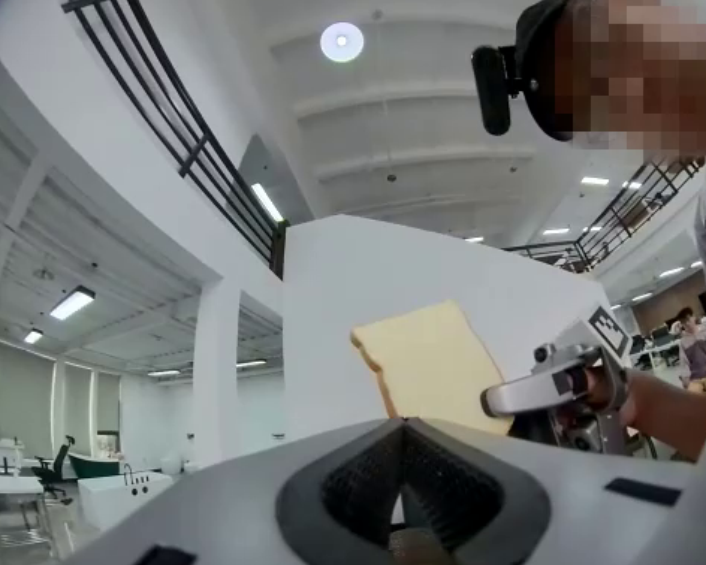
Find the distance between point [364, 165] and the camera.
17.4 feet
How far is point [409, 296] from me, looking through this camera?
7.9 feet
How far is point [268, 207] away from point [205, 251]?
13.2 feet
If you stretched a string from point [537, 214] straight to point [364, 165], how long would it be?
18.3 feet
